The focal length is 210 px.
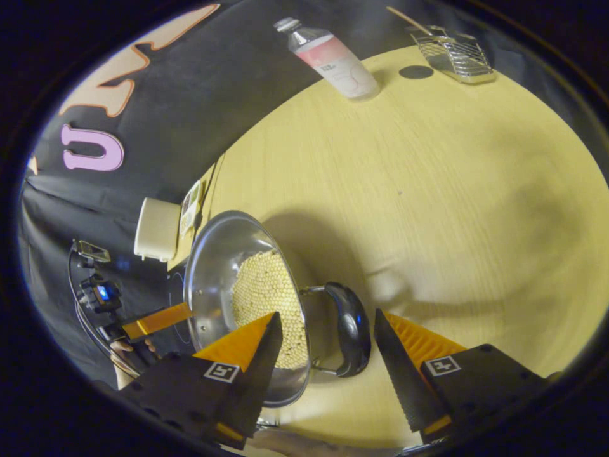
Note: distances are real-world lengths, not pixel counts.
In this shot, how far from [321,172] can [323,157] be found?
25mm

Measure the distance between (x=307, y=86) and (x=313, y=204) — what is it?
1.038ft

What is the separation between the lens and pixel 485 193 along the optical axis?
11.4cm

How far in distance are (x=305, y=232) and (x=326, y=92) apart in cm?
28.4

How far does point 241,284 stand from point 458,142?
34.5cm

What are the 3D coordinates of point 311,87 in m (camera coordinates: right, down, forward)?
(0.006, -0.323, 0.319)

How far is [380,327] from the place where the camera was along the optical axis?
0.117m

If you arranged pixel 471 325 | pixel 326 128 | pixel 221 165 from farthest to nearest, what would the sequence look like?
pixel 221 165 > pixel 326 128 > pixel 471 325

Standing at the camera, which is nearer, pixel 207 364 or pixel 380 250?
pixel 207 364

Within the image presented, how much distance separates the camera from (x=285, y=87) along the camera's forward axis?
320 millimetres

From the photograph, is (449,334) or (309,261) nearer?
(449,334)

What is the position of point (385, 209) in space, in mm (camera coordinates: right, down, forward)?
(74, -20, 175)

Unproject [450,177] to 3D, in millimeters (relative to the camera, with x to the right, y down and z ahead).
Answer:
(125, -52, 139)

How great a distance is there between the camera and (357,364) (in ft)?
0.349

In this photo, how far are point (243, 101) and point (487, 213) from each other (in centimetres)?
45.9

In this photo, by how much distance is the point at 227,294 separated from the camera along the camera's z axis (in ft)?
1.000

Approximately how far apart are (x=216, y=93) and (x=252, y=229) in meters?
0.341

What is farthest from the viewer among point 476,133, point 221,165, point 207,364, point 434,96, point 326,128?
point 221,165

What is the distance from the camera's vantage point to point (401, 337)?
0.089 meters

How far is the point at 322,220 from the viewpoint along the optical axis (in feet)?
0.727

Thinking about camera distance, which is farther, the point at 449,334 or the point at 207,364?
the point at 449,334

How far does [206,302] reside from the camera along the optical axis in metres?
0.296

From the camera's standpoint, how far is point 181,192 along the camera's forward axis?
60.8 cm
